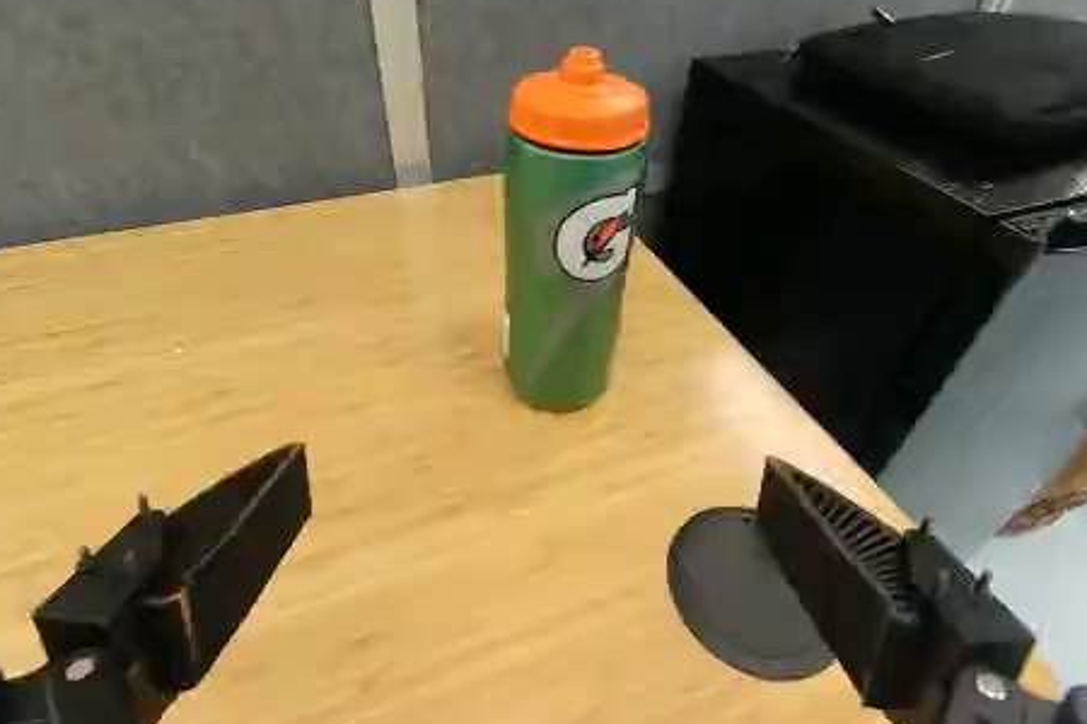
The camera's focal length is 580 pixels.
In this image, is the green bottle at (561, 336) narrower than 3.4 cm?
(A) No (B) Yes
(A)
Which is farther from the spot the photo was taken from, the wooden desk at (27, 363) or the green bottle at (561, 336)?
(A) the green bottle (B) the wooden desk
(B)
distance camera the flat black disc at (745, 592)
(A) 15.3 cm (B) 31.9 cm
(B)
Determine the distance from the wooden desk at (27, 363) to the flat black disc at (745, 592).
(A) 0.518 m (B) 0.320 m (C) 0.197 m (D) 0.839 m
(A)
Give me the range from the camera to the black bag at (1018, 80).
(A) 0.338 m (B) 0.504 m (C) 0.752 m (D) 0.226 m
(B)
